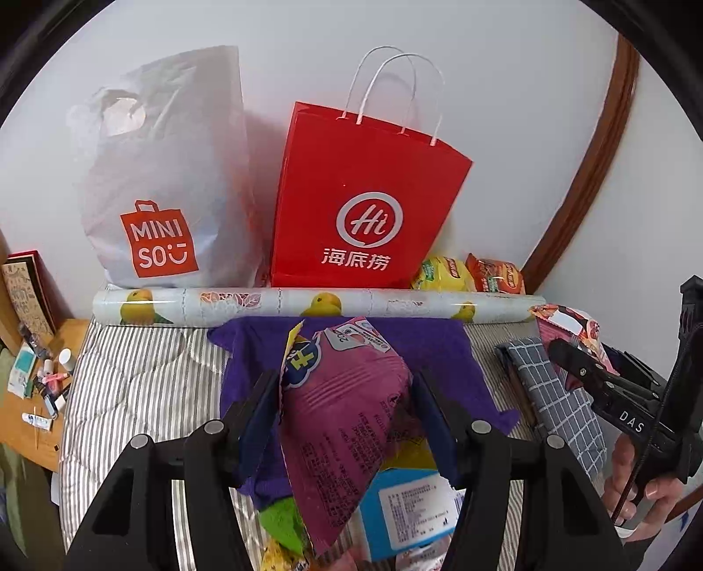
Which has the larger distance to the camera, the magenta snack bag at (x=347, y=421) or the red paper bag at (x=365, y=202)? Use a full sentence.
Seen from the camera, of the magenta snack bag at (x=347, y=421) and the red paper bag at (x=365, y=202) the further one is the red paper bag.

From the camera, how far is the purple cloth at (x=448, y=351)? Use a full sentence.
The camera sees the purple cloth at (x=448, y=351) at a depth of 40.2 cm.

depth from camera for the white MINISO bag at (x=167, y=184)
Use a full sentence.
Measured from the camera, the white MINISO bag at (x=167, y=184) is 19.9 cm away.

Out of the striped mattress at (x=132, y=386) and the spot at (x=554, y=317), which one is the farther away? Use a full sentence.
Of the striped mattress at (x=132, y=386) and the spot at (x=554, y=317), the camera is farther from the striped mattress at (x=132, y=386).

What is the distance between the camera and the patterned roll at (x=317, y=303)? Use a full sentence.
Along the camera's viewing axis, the patterned roll at (x=317, y=303) is 34.1 cm out.

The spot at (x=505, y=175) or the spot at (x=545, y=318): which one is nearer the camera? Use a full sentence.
Of the spot at (x=505, y=175) and the spot at (x=545, y=318), the shallower in depth is the spot at (x=545, y=318).

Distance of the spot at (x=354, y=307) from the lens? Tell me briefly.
The depth of the spot at (x=354, y=307) is 36.1 cm.

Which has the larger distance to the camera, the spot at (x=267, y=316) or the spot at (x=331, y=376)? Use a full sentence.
Depth comparison of the spot at (x=267, y=316) and the spot at (x=331, y=376): the farther is the spot at (x=267, y=316).

